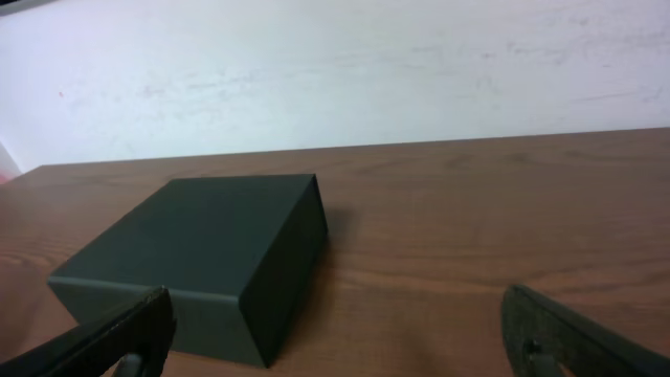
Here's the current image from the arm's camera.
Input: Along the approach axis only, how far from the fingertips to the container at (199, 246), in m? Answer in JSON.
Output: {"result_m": 0.17}
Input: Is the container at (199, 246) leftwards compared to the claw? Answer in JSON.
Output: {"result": true}
